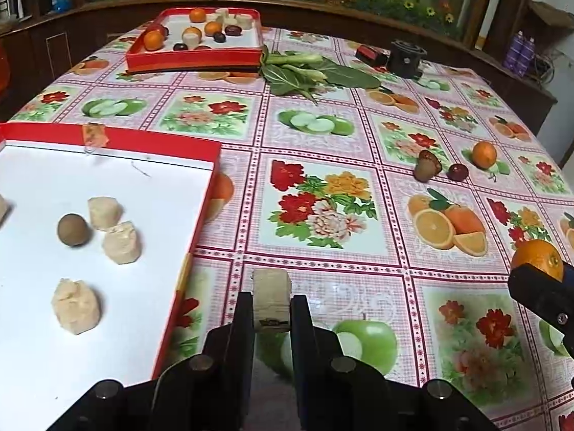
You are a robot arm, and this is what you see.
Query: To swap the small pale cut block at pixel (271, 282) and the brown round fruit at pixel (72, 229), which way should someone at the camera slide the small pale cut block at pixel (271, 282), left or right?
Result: Left
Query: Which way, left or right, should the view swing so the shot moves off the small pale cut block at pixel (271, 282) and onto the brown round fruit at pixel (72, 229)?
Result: Left
